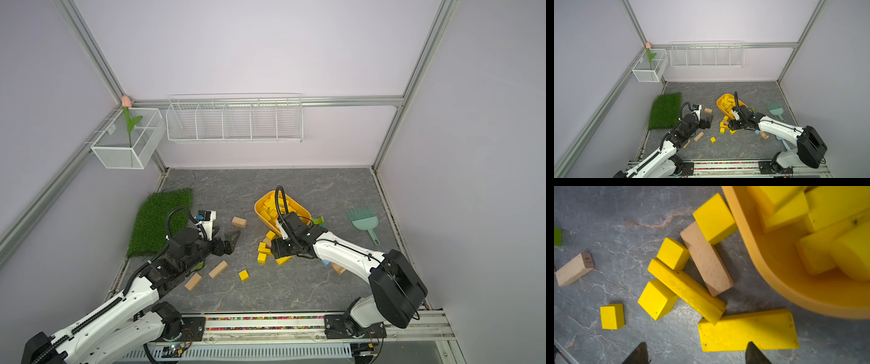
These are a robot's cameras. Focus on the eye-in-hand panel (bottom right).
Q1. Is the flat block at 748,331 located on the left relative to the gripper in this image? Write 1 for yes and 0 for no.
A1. 0

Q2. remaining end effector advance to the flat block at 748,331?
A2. Around 37 mm forward.

